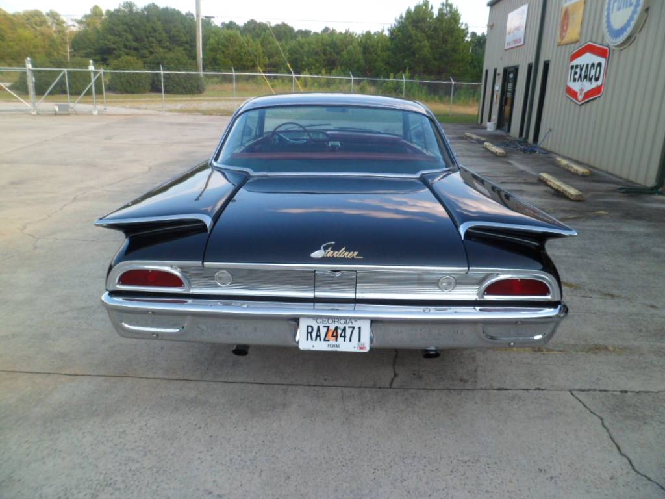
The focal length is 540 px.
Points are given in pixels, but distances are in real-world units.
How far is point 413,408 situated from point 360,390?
31cm

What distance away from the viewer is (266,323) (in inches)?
99.1

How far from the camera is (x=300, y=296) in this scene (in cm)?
251

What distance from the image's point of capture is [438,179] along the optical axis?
3473 mm

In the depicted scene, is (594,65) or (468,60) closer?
(594,65)

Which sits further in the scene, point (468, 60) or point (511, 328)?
point (468, 60)

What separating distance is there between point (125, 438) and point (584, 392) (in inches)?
94.1

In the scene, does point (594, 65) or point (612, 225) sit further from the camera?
point (594, 65)

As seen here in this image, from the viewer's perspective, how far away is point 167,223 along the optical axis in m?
2.58

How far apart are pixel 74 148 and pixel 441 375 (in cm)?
1157

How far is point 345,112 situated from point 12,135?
13503mm

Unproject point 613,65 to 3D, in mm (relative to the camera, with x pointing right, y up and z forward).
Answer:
(5407, 3532, 10461)

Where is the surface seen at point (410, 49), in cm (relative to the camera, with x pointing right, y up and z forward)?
(662, 1709, 4634)

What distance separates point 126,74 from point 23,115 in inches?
758

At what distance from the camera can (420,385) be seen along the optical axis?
10.0 ft

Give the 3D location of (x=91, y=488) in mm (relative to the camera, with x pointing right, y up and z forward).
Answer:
(-977, -967, 2201)

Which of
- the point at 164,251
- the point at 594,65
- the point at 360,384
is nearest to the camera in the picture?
the point at 164,251

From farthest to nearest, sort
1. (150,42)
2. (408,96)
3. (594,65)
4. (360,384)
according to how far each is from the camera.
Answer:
(150,42)
(408,96)
(594,65)
(360,384)

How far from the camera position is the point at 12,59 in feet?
170

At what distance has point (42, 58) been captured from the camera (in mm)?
42312

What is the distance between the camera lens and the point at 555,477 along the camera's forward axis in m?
2.31

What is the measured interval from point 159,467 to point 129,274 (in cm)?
88

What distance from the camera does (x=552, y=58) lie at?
14078 millimetres
